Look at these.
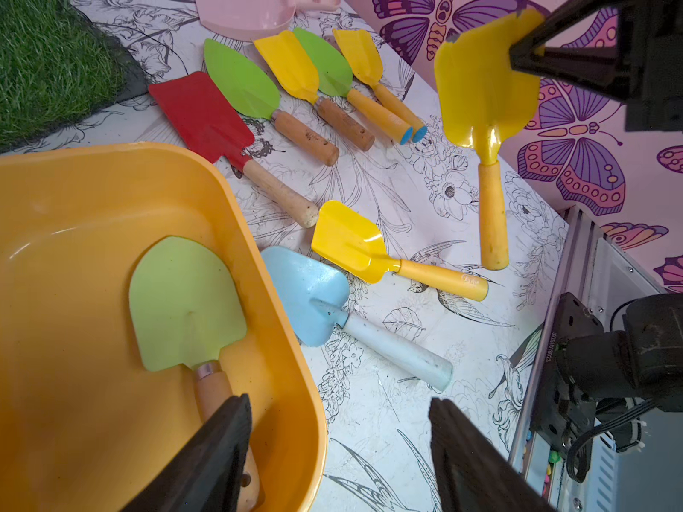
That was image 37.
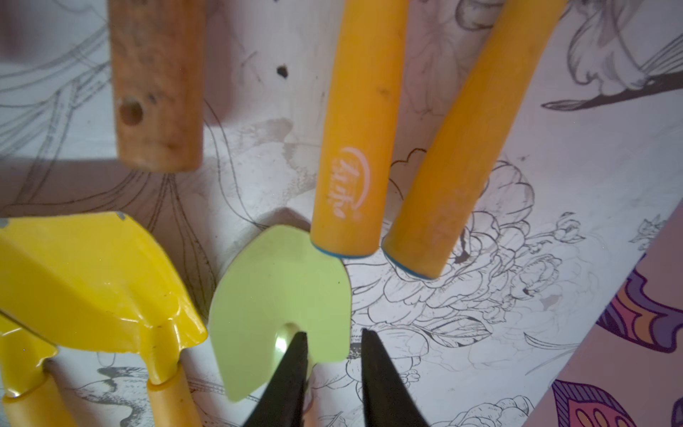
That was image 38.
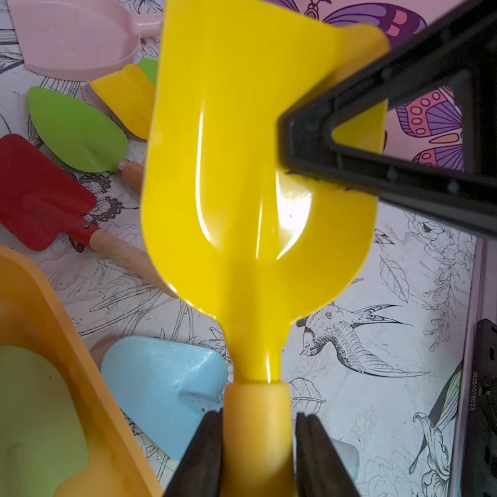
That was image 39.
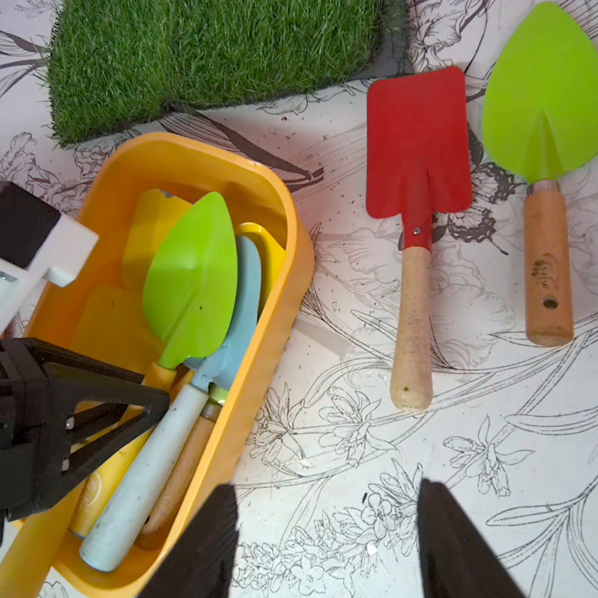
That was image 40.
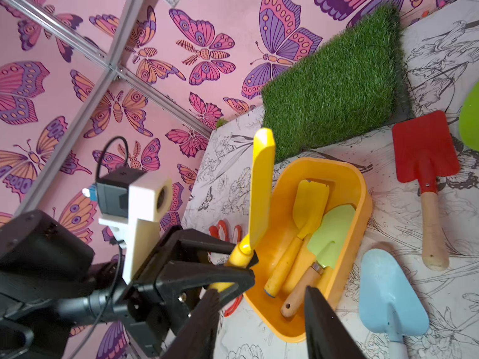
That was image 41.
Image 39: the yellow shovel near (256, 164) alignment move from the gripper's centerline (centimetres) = left: 0; up: 7
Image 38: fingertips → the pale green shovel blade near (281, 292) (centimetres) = 4
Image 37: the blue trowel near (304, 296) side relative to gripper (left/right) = left
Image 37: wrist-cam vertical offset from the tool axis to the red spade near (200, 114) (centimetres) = up: 7
